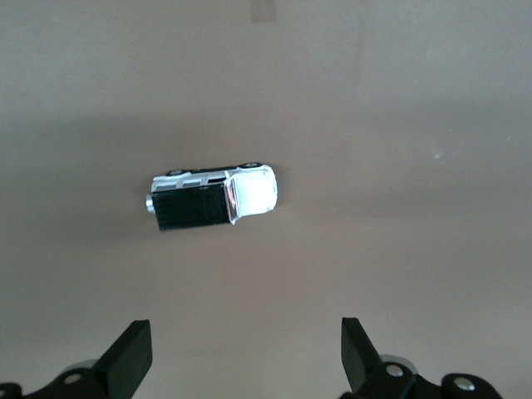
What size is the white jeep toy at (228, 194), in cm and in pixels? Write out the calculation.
Real size ≈ 13.3 cm
Opposite edges: (146, 203), (278, 189)
Size in pixels = √((278 − 146)² + (203 − 189)²) = 133 px
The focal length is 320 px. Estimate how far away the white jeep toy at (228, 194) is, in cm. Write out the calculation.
Distance from the camera = focal length × real size / size in pixels = 320 × 13.3 / 133 = 32.0 cm
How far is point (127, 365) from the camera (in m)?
0.125
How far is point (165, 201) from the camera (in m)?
0.309
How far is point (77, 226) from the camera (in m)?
0.356
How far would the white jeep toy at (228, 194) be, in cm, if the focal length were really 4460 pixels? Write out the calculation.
Distance from the camera = focal length × real size / size in pixels = 4460 × 13.3 / 133 = 446.0 cm
